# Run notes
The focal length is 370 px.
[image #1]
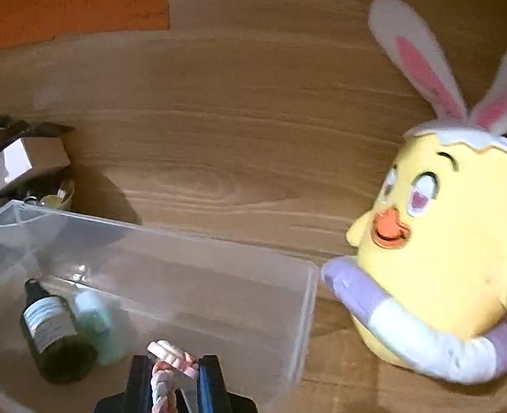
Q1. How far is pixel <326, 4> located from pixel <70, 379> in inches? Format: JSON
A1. {"result_in": 13.5}

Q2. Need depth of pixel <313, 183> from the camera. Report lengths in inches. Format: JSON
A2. {"result_in": 13.6}

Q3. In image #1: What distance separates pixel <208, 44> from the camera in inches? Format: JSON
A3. {"result_in": 11.8}

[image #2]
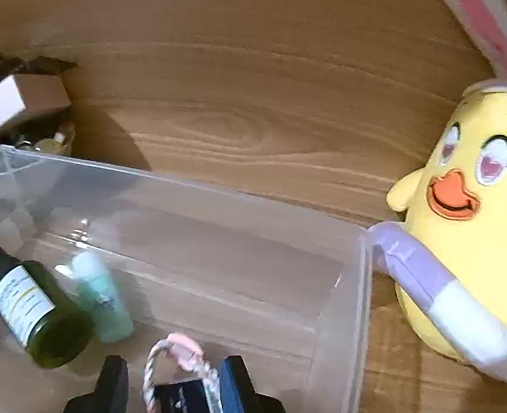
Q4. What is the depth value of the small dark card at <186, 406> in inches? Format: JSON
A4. {"result_in": 6.2}

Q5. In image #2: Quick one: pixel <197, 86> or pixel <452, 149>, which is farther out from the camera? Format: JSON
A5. {"result": "pixel <197, 86>"}

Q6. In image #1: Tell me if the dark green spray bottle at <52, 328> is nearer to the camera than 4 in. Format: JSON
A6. {"result": false}

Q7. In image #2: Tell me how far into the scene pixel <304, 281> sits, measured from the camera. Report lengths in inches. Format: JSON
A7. {"result_in": 8.6}

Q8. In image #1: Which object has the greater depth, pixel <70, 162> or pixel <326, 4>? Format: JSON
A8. {"result": "pixel <70, 162>"}

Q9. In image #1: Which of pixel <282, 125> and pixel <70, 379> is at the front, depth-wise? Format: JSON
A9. {"result": "pixel <70, 379>"}

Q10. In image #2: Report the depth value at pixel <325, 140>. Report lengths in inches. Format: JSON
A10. {"result_in": 11.8}

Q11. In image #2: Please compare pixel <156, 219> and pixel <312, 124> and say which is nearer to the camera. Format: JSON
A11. {"result": "pixel <156, 219>"}

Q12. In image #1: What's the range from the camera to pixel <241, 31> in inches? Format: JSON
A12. {"result_in": 11.4}

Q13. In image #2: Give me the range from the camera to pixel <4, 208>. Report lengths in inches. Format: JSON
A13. {"result_in": 9.1}

